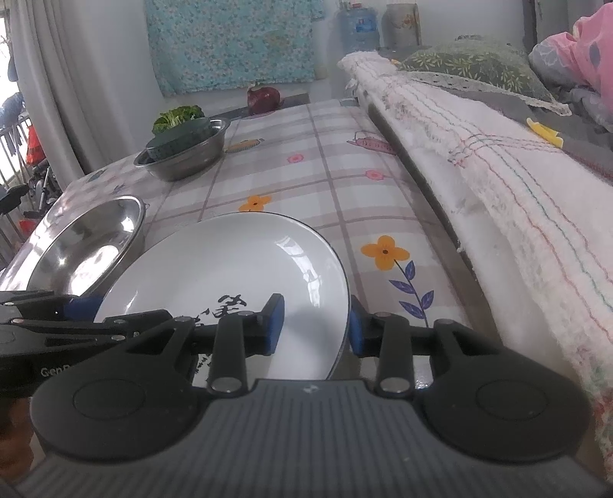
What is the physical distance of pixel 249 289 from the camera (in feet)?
0.59

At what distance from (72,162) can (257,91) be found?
1.44 m

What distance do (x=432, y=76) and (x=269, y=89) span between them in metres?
0.45

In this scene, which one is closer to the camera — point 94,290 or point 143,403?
point 143,403

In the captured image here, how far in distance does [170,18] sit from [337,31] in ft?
4.18

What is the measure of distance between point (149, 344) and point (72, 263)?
329 millimetres

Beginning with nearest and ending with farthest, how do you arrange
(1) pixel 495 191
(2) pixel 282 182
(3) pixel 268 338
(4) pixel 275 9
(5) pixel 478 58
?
(3) pixel 268 338 → (1) pixel 495 191 → (2) pixel 282 182 → (5) pixel 478 58 → (4) pixel 275 9

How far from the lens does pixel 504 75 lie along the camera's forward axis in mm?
345

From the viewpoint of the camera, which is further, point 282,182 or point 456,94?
point 456,94

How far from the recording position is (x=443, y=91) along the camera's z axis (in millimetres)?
359

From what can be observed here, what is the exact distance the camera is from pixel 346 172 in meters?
0.31

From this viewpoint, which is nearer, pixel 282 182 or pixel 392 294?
pixel 392 294

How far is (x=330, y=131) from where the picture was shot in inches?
16.55

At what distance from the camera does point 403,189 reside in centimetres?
29.1

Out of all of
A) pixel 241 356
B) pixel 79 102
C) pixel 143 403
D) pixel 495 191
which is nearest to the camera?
pixel 143 403

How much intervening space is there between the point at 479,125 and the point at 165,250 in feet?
1.02

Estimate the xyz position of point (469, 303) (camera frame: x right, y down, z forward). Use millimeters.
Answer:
(111, 49, 173)

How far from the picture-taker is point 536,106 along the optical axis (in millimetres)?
315

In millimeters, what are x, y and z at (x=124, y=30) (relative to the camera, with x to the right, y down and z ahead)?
(-1352, -1484, 1356)

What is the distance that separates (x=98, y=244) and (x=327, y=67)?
81.08 inches

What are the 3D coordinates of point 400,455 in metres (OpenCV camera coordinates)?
(0.015, 0.037, 0.036)

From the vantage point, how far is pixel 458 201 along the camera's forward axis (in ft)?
0.68

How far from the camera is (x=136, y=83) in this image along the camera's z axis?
160.9 cm
